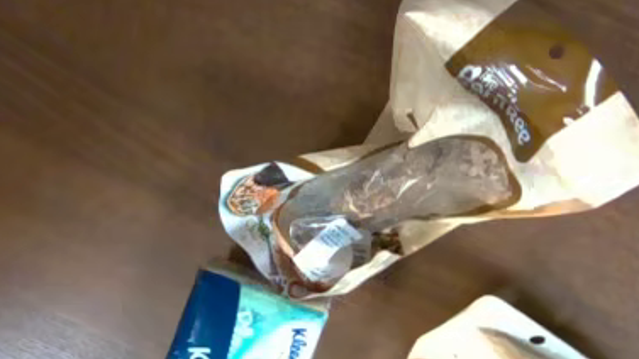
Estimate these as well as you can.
1. What is the depth value of point x=539, y=248? I need it in millimeters.
Approx. 328 millimeters
2. From the viewpoint of this shot, is point x=322, y=5 under 480 millimeters away? (Y/N)
Y
3. So is point x=270, y=68 further from the camera than 820 millimeters, would you say? (Y/N)
N
